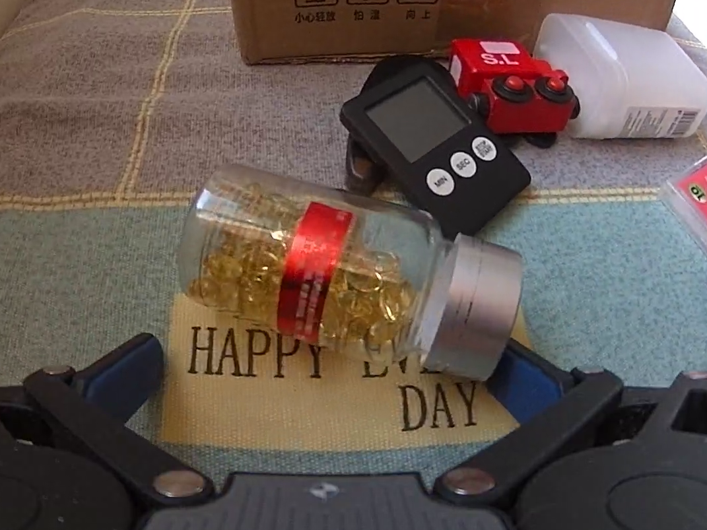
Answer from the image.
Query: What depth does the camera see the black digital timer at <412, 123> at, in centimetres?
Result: 18.7 cm
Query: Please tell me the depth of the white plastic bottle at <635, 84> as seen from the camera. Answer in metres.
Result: 0.185 m
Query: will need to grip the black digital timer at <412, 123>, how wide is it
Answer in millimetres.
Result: 71 mm
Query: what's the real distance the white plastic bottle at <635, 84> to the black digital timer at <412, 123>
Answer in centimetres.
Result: 11.0 cm
